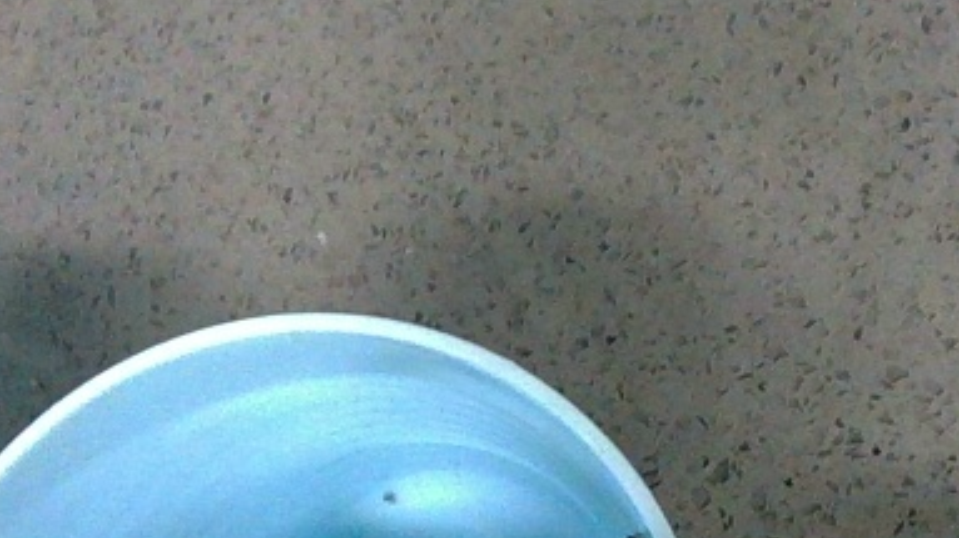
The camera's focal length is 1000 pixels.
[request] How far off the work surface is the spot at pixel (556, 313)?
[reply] 0.0 inches
